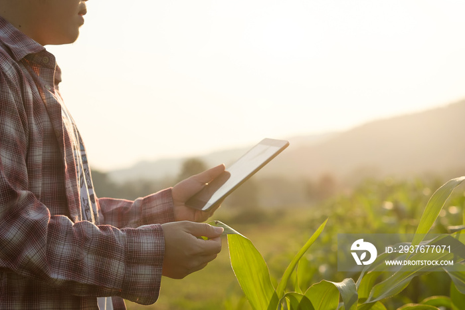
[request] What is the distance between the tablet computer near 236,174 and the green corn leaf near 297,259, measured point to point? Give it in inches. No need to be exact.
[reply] 11 inches
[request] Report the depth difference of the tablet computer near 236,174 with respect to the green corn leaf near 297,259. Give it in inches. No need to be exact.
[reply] 9 inches
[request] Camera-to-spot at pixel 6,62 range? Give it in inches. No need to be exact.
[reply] 40 inches
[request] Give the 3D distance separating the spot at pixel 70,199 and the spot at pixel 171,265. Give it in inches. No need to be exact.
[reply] 8 inches
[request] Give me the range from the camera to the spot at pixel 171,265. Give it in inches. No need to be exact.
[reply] 39 inches
